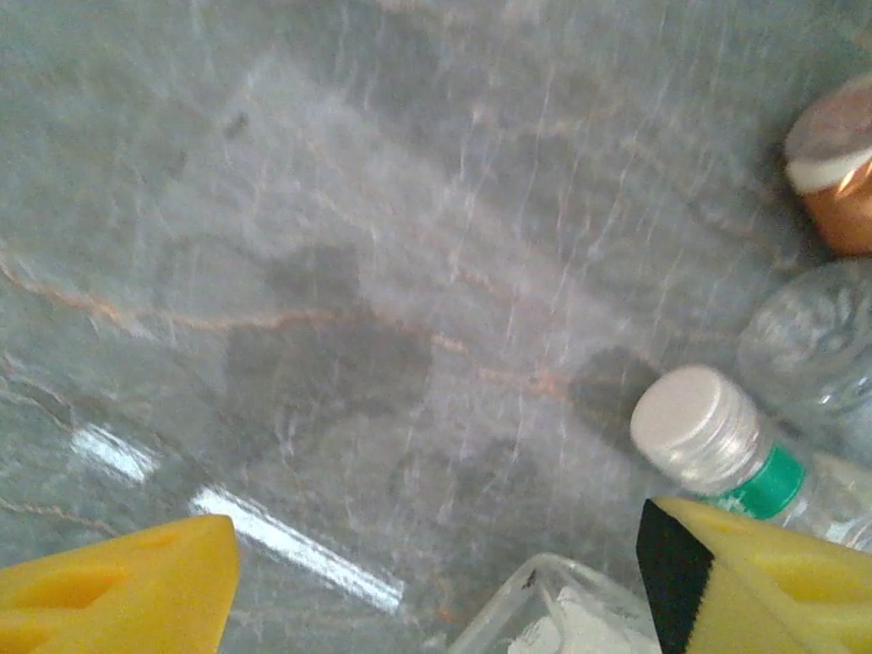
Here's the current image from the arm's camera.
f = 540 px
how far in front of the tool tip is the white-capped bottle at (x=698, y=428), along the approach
Approximately 8.2 centimeters
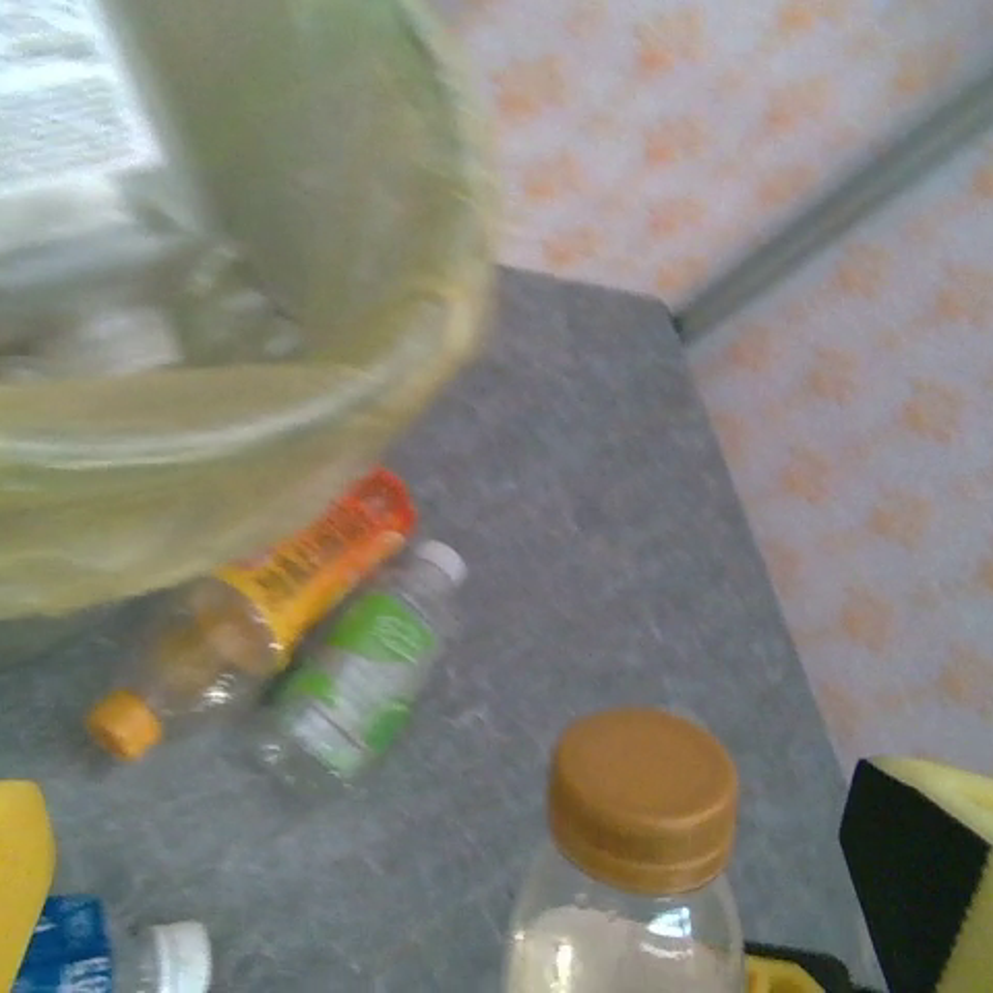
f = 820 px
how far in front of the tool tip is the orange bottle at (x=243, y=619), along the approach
Approximately 25.5 centimeters
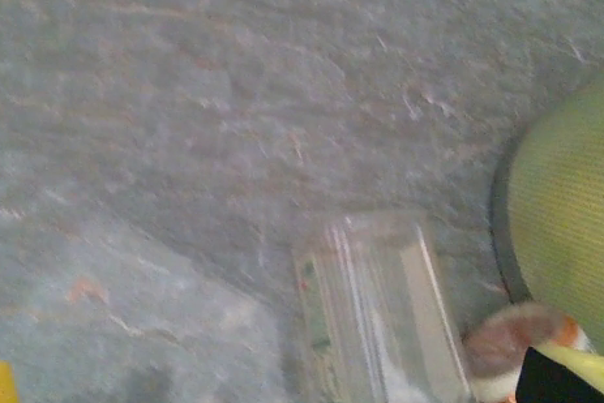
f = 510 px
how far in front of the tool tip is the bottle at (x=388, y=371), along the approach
Approximately 10.4 centimeters
